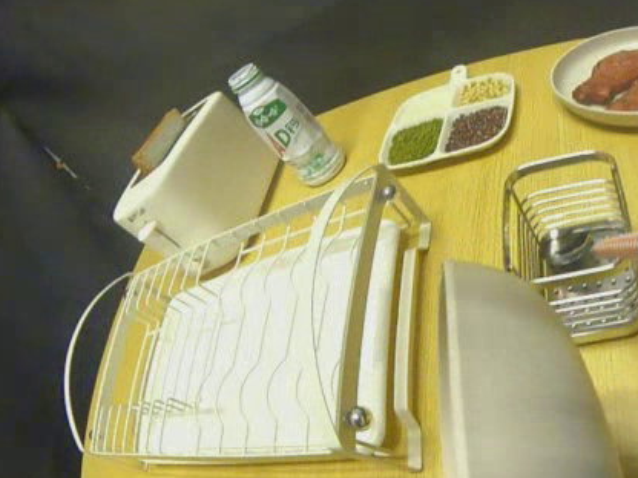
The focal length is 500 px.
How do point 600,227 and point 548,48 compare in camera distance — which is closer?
point 600,227

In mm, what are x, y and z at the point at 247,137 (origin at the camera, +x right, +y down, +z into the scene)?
(-115, -163, 709)

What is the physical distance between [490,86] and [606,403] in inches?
17.78

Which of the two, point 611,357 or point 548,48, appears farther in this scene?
point 548,48

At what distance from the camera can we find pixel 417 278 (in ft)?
1.411

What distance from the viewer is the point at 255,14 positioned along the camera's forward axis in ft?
2.422

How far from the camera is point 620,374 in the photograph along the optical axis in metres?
0.263

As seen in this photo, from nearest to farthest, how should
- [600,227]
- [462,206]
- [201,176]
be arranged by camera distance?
[600,227] → [462,206] → [201,176]

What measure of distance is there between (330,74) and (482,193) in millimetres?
463

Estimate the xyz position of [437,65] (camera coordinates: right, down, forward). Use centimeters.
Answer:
(15.4, -31.6, 75.0)

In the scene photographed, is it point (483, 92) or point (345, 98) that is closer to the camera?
point (483, 92)

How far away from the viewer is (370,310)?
1.334 ft

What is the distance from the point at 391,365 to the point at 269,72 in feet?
2.098

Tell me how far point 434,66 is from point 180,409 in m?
0.644

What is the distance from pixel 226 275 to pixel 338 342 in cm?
23.0

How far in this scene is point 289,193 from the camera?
69.1 centimetres

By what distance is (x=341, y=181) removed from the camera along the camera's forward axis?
0.627 metres

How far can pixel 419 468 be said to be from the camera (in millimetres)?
321

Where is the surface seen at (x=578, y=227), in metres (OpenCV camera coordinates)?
(0.189, -0.013, 0.336)

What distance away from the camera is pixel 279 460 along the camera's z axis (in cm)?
39.3

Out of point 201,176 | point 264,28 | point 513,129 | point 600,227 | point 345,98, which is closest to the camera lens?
point 600,227

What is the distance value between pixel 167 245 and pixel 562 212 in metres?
0.465

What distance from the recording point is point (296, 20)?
739 millimetres
